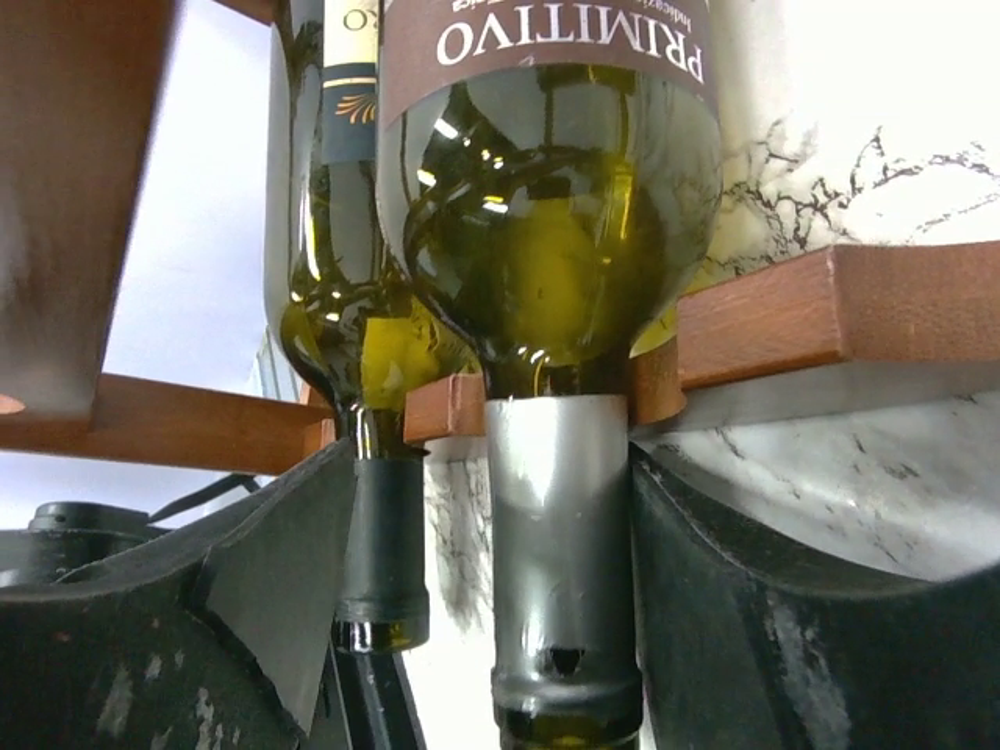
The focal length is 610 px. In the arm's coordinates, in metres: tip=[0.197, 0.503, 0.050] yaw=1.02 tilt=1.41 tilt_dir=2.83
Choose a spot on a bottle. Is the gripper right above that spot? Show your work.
Bottle: pixel (550, 144)
Going straight down, the gripper lands at: (589, 479)
Error right in the image ≈ 0.063 m (measured parallel to the ground, though from here the point appears left of the landing spot)
Error up in the image ≈ 0.034 m
Image right, in the arm's axes = (cos(yaw), sin(yaw)) = (cos(1.02), sin(1.02)) = (0.523, 0.852)
Image up, in the arm's axes = (-sin(yaw), cos(yaw)) = (-0.852, 0.523)
Move = error right * image right + error up * image up = 0.063 * (0.523, 0.852) + 0.034 * (-0.852, 0.523) = (0.004, 0.071) m
New position = tip + move = (0.197, 0.503) + (0.004, 0.071) = (0.201, 0.574) m
Distance to move = sqrt(0.004^2 + 0.071^2) = 0.071 m
Lined up (within 0.02 m)? 0.071 >= 0.02, so no
